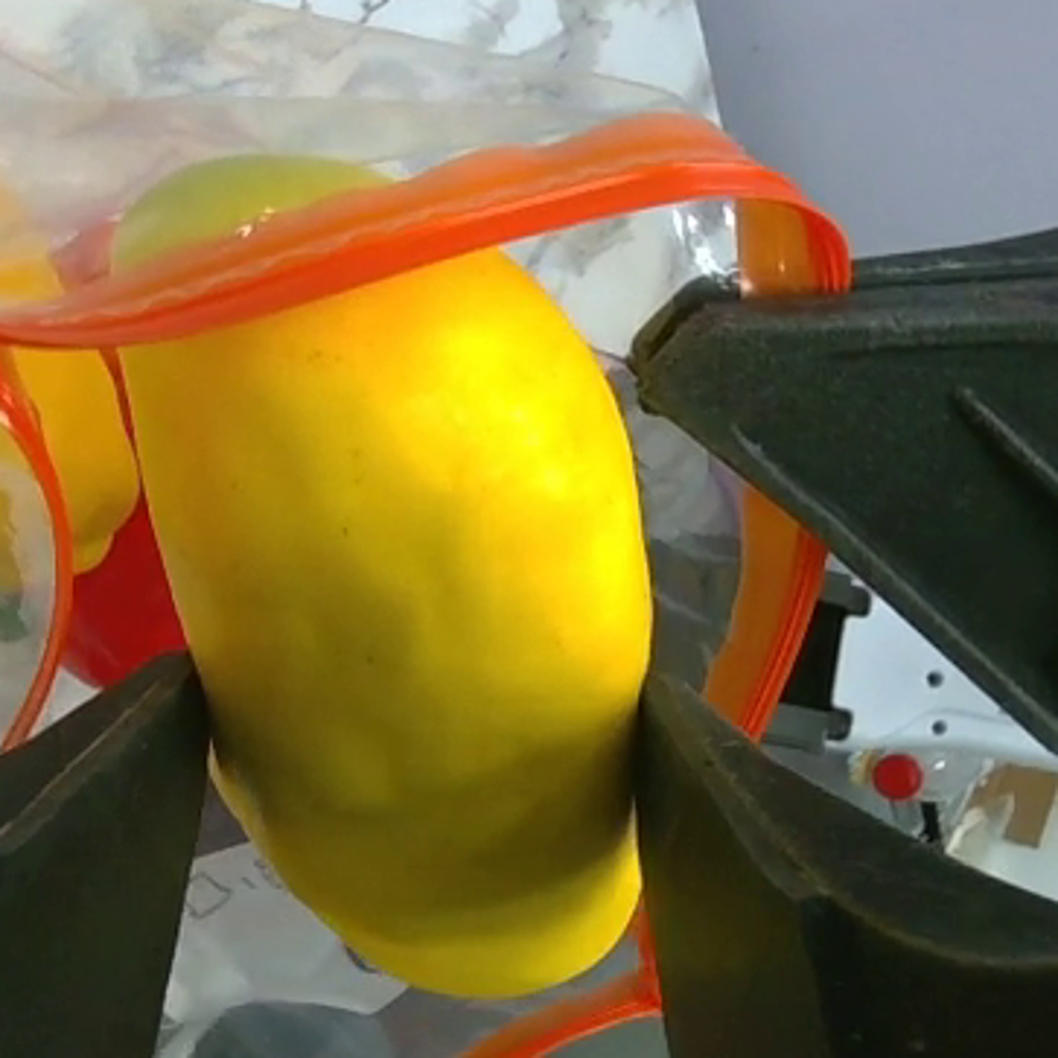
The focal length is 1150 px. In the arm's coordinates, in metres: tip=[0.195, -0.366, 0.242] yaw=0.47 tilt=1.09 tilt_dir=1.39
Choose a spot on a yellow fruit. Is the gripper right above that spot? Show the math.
Yellow fruit: pixel (389, 464)
Going straight down, the gripper lands at: (410, 696)
Error right in the image ≈ -0.027 m
Error up in the image ≈ 0.031 m
Image right, in the arm's axes = (cos(yaw), sin(yaw)) = (cos(0.47), sin(0.47)) = (0.892, 0.453)
Image up, in the arm's axes = (-sin(yaw), cos(yaw)) = (-0.453, 0.892)
Move = error right * image right + error up * image up = -0.027 * (0.892, 0.453) + 0.031 * (-0.453, 0.892) = (-0.038, 0.015) m
New position = tip + move = (0.195, -0.366) + (-0.038, 0.015) = (0.157, -0.351) m
Distance to move = sqrt((-0.038)^2 + 0.015^2) = 0.041 m
Lined up (within 0.02 m)? 0.041 >= 0.02, so no
